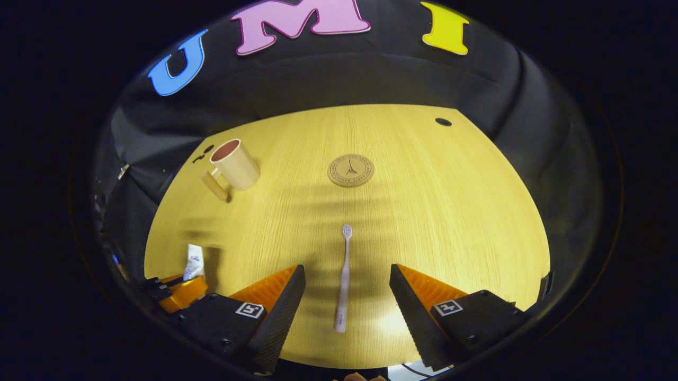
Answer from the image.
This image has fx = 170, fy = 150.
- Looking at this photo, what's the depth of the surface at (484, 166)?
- 0.299 metres
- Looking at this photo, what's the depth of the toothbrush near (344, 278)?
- 0.209 metres
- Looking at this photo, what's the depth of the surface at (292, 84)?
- 0.414 metres
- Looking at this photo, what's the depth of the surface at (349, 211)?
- 0.281 metres
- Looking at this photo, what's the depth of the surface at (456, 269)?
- 0.191 metres
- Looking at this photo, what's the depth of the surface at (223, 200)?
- 0.332 metres
